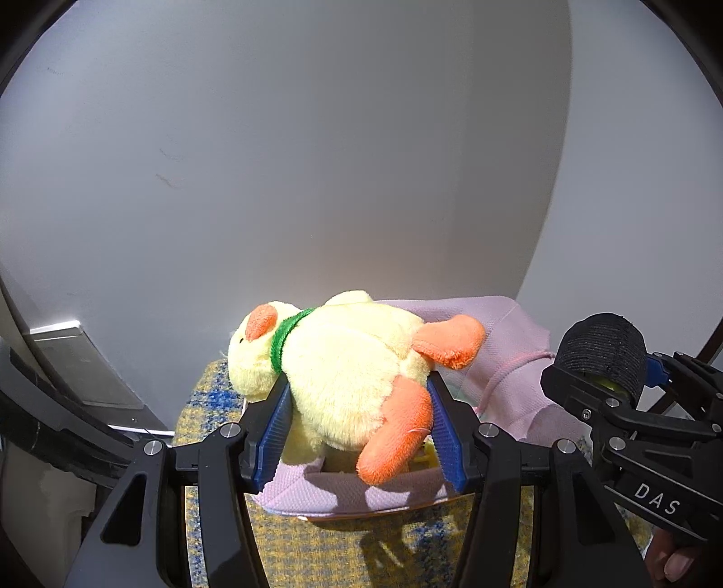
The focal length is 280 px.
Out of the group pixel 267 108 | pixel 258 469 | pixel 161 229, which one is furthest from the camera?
pixel 161 229

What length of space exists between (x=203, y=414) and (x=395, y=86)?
48.8 cm

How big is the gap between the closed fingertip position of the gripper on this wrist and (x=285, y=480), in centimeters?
10.0

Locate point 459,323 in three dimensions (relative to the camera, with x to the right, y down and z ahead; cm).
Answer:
(4.3, 0.7, 11.3)

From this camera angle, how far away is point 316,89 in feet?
0.755

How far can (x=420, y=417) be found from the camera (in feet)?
0.315

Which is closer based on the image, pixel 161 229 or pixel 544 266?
pixel 161 229

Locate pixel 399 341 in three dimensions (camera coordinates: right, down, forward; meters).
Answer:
(0.016, 0.014, 0.109)

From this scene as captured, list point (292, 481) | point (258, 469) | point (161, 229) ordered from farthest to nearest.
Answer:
point (161, 229) > point (292, 481) > point (258, 469)

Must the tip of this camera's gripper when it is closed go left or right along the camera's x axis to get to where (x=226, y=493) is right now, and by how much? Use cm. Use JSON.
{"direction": "left", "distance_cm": 3.1}

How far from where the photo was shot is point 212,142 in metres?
0.245

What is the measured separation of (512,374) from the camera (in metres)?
0.237

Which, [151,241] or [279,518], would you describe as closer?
[279,518]

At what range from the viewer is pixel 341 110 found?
25.1cm

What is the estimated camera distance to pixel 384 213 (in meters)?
0.341

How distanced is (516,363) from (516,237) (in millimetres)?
243

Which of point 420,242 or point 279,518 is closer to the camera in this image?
point 279,518

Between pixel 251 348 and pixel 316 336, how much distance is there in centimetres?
3.6

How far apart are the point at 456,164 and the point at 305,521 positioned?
0.454 metres

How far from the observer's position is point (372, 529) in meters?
0.227

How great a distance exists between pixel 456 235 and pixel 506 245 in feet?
0.329

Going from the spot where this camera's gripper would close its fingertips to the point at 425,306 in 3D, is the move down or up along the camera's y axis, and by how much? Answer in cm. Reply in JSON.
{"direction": "up", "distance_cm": 3.5}

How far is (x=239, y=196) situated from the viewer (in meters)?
0.295

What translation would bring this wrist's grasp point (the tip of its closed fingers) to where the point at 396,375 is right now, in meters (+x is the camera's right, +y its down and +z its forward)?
(0.015, -0.008, -0.026)

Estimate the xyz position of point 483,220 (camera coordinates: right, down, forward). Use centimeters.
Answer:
(18.1, -12.3, 35.8)

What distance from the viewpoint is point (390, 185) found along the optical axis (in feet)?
1.044

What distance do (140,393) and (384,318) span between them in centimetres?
73.3
